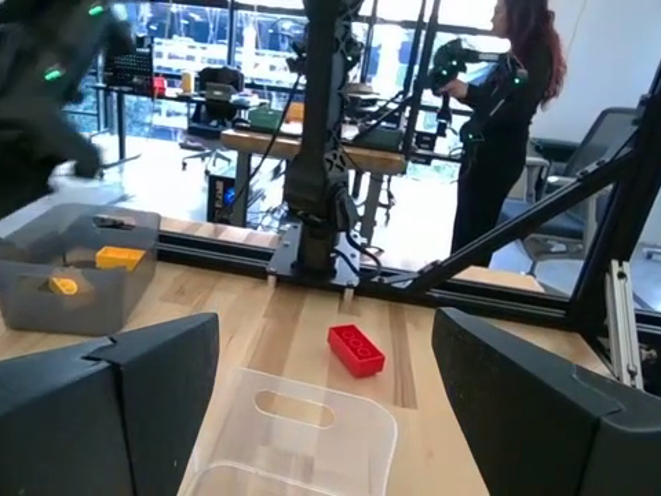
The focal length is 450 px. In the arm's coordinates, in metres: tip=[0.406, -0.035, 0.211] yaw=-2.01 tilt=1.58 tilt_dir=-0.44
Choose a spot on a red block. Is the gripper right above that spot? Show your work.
Red block: pixel (357, 352)
Spot straight below the gripper: below the picture
Gap right in the picture: about 0.094 m
Gap up in the picture: about 0.318 m
Picture right, in the arm's axes = (cos(yaw), sin(yaw)) = (cos(-2.01), sin(-2.01)) = (-0.425, -0.905)
Picture up, in the arm's axes = (-sin(yaw), cos(yaw)) = (0.905, -0.425)
Move = gap right * picture right + gap up * picture up = 0.094 * (-0.425, -0.905) + 0.318 * (0.905, -0.425) = (0.248, -0.220) m
New position = tip + move = (0.406, -0.035) + (0.248, -0.220) = (0.654, -0.255) m
Distance to move = sqrt(0.248^2 + (-0.220)^2) = 0.332 m
Lined up (within 0.02 m)? 0.332 >= 0.02, so no
